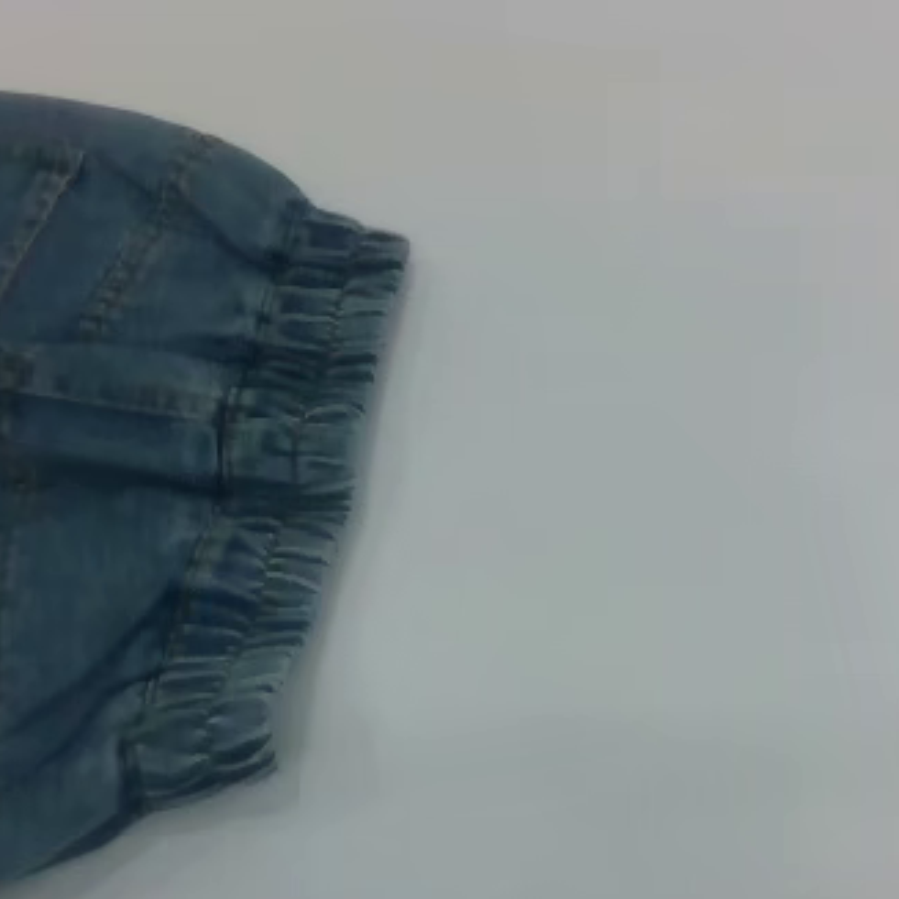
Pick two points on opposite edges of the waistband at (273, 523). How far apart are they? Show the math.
True size ≈ 4.0 cm
Edge pixels: (218, 506), (334, 542)
Apparent size = sqrt((334 - 218)^2 + (542 - 506)^2) = 121 px
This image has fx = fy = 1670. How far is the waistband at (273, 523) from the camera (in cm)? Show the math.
Distance from the camera = focal length * true size / apparent size = 1670 * 4.0 / 121 = 55.2 cm
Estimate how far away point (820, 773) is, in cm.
46.0
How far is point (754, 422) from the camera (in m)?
0.528
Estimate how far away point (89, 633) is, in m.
0.499
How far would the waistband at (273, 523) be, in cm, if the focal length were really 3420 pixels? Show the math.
Distance from the camera = focal length * true size / apparent size = 3420 * 4.0 / 121 = 113.1 cm
